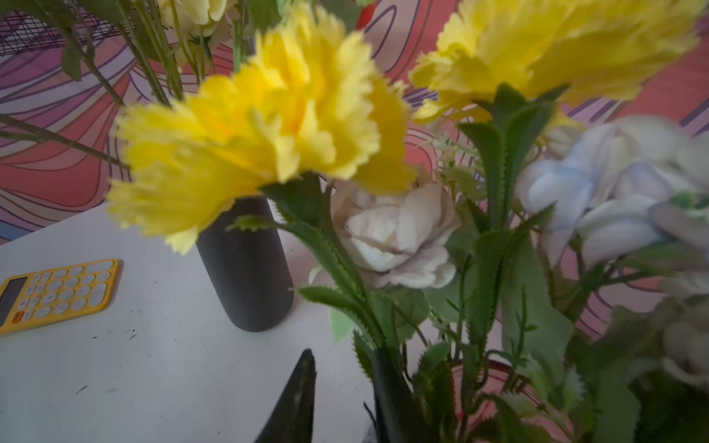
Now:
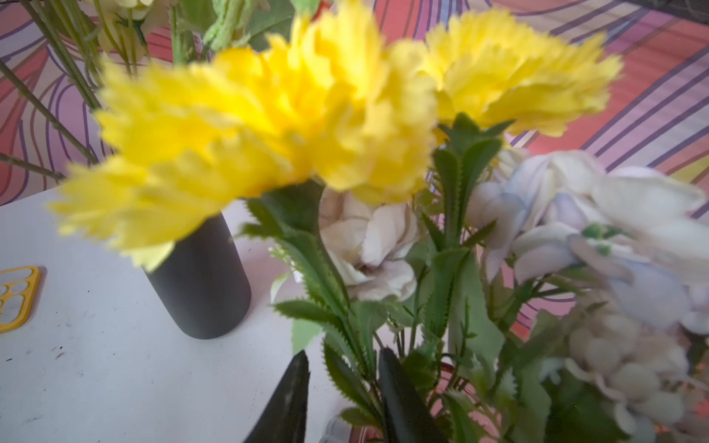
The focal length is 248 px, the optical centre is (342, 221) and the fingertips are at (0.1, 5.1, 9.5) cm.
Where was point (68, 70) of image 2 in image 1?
[152, 84]
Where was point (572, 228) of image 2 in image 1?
[653, 199]
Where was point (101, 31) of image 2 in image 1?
[179, 49]
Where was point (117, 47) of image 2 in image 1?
[190, 61]
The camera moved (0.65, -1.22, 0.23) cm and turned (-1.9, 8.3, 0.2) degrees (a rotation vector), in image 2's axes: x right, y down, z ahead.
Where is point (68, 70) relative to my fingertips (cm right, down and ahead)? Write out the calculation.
In image 1: (152, 84)
Lens distortion: small
With the camera's turn undone = (152, 84) rotated by (1.9, -8.3, -0.2) degrees = (82, 54)
Shift in y = 54 - 70 = -16 px
Pixels from centre = 54 - 221 = -167 px
Depth = (focal length * move down - pixels from centre * move ahead) / shift = (248 * (-1.22) - (-167) * 0.23) / (-16) = (-302.56 - (-38.41)) / (-16) = -264.15 / (-16) = 16.5 cm
Right of the camera: about -18.3 cm
Down from the camera: about -9.3 cm
From the fingertips = (right, down, depth) - fingertips = (-18.3, -9.3, 16.5) - (0.1, 5.1, 9.5) = (-18.4, -14.4, 7.0) cm
Between the fingers? no
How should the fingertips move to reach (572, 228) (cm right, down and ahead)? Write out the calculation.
In image 1: (653, 199)
Lens distortion: small
With the camera's turn undone = (653, 199) rotated by (1.9, -8.3, -0.2) degrees = (575, 194)
Shift in y = 194 - 228 = -34 px
Pixels from centre = 194 - 221 = -27 px
Depth = (focal length * move down - pixels from centre * move ahead) / shift = (248 * (-1.22) - (-27) * 0.23) / (-34) = (-302.56 - (-6.21)) / (-34) = -296.35 / (-34) = 8.7 cm
Right of the camera = (x - centre x) * depth / focal length = (572 - 342) * 8.7 / 248 = 8.1 cm
Down from the camera = (y - centre y) * depth / focal length = (228 - 221) * 8.7 / 248 = 0.2 cm
From the fingertips = (right, down, depth) - fingertips = (8.1, 0.2, 8.7) - (0.1, 5.1, 9.5) = (8.0, -4.9, -0.8) cm
Between the fingers? no
